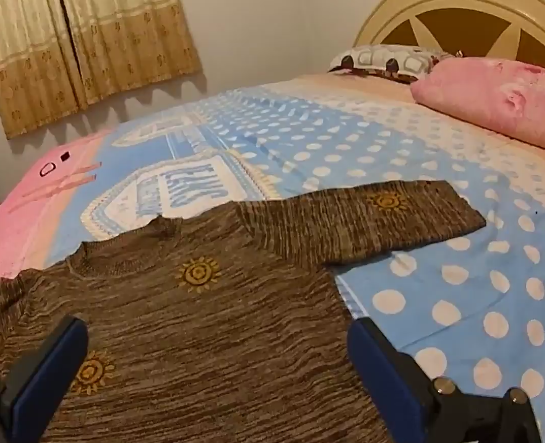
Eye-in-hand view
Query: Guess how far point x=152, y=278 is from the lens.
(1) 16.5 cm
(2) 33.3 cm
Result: 2
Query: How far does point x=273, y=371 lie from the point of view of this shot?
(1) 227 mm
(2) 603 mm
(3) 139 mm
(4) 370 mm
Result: 1
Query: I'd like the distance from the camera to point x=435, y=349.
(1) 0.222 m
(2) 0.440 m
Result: 1
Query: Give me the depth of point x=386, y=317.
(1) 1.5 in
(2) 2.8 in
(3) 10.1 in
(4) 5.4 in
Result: 3
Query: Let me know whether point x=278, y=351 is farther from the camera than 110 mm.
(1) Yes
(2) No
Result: 1
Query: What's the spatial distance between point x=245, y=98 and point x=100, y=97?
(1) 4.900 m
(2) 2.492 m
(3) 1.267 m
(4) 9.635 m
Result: 3
